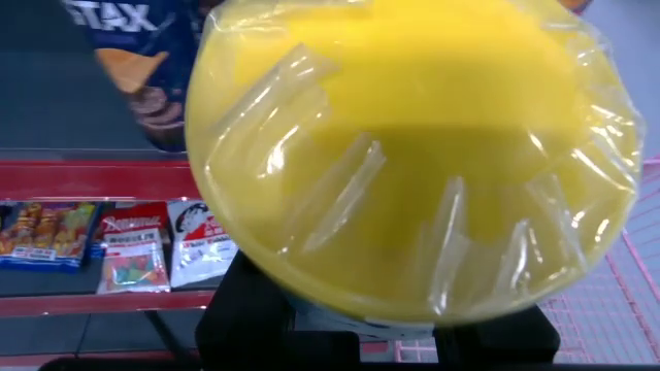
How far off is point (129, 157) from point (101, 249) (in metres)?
0.478

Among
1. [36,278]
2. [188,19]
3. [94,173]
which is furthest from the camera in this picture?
[36,278]

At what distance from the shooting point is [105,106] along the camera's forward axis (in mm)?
328

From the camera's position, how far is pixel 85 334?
0.935 metres

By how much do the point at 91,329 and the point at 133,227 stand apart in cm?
51.0

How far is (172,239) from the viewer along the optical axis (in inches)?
26.15

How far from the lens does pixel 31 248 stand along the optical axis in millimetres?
630

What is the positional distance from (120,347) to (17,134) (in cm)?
83.5

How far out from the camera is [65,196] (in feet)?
1.010

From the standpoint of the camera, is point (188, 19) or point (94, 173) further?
point (94, 173)

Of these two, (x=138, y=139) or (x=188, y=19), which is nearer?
(x=188, y=19)

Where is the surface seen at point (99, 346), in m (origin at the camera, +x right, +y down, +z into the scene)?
(-0.620, 0.429, 0.921)

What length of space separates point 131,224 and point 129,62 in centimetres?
53.2

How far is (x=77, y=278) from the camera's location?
0.633 m

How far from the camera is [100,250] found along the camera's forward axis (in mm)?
663

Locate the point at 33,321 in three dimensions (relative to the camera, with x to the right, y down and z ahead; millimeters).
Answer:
(-807, 363, 934)

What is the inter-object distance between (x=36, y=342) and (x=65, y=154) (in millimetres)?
942

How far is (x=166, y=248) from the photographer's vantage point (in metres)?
0.659

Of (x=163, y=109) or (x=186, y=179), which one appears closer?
(x=163, y=109)

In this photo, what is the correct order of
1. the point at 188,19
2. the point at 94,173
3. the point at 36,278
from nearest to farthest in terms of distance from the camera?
the point at 188,19, the point at 94,173, the point at 36,278

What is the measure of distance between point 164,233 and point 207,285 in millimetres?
133

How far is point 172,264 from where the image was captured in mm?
651

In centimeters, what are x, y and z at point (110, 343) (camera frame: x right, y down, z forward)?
(-59.6, 42.6, 93.1)
